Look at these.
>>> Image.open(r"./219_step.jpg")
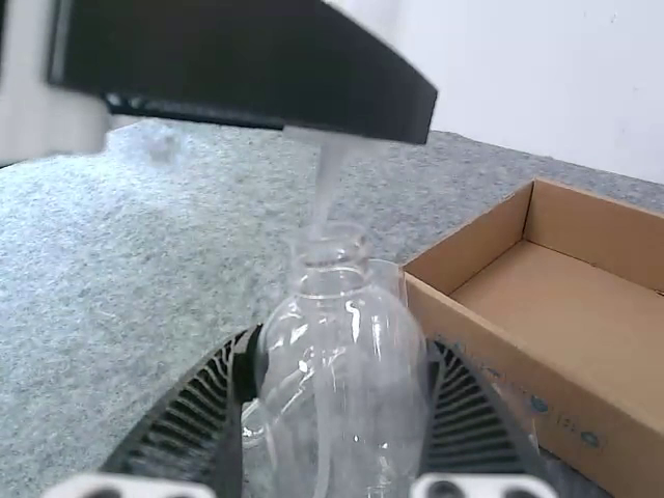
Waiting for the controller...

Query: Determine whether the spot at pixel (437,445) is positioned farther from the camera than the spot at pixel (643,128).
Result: nope
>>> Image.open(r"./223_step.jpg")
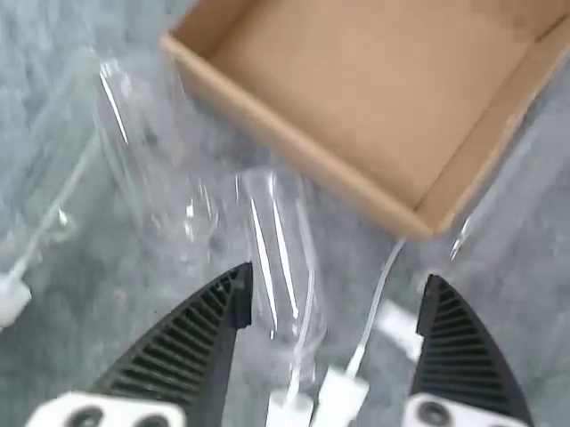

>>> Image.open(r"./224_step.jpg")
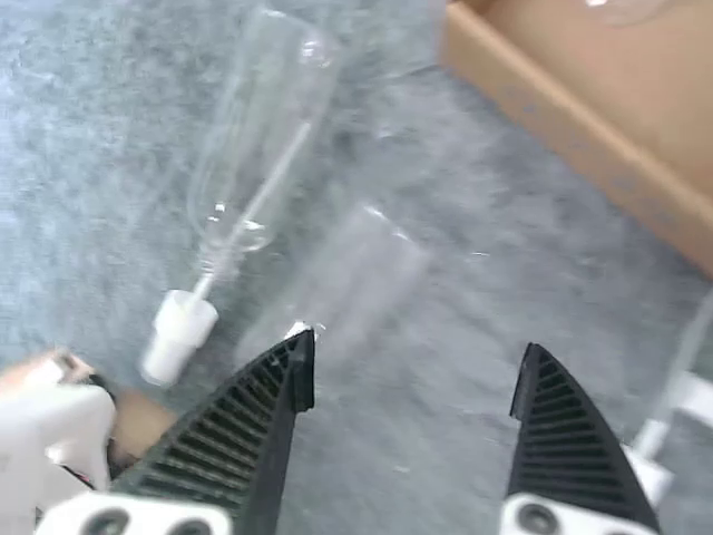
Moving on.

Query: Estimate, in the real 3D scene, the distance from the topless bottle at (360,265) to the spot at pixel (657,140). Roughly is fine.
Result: about 145 mm
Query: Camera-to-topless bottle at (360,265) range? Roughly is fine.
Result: about 240 mm
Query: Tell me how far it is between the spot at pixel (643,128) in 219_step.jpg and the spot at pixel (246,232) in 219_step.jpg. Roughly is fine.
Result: about 413 mm
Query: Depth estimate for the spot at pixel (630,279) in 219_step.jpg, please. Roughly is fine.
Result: about 350 mm
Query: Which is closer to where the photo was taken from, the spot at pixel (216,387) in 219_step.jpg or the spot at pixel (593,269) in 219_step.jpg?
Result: the spot at pixel (216,387) in 219_step.jpg
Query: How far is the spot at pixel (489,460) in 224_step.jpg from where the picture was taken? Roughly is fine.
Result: about 231 mm
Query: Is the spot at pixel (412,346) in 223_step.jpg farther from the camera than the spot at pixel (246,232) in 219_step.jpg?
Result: nope
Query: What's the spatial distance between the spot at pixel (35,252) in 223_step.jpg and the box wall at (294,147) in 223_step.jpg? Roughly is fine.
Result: about 157 mm
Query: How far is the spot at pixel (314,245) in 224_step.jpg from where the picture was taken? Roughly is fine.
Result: about 243 mm
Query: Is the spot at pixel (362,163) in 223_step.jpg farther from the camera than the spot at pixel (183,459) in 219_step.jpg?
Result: yep
